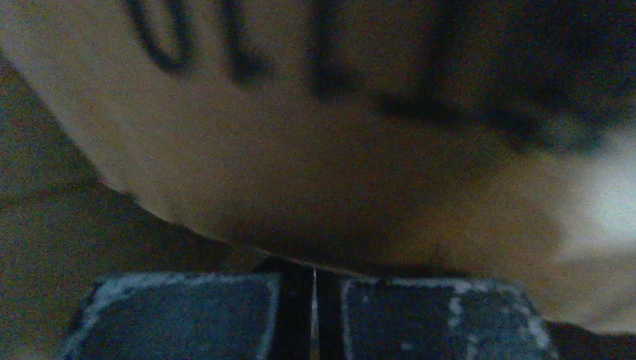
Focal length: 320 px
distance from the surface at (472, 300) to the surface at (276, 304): 1 in
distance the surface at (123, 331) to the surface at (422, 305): 1 in
